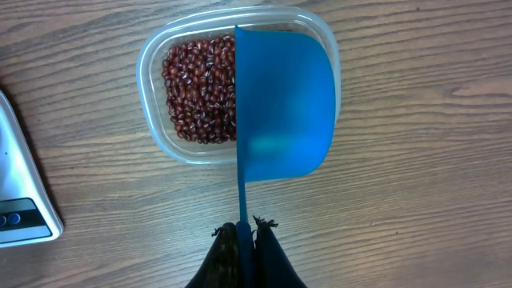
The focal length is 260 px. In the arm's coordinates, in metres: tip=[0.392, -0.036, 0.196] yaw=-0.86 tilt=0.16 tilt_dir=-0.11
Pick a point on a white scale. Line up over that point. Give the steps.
White scale: pixel (30, 224)
Spot straight below the gripper: (234, 129)
Offset right in the picture ~ -0.226 m
Offset up in the picture ~ -0.112 m
Picture right, in the arm's axes = (cos(yaw), sin(yaw)) = (cos(-0.86), sin(-0.86)) = (0.652, -0.758)
Picture up, in the arm's axes = (-sin(yaw), cos(yaw)) = (0.758, 0.652)
Move = offset right * picture right + offset up * picture up = -0.226 * (0.652, -0.758) + (-0.112) * (0.758, 0.652) = (-0.232, 0.098) m
Target = tip + move = (0.392, -0.036) + (-0.232, 0.098) = (0.160, 0.062) m
Distance to move = sqrt((-0.232)**2 + 0.098**2) = 0.252 m
Already lined up (within 0.02 m)? 0.252 >= 0.02, so no
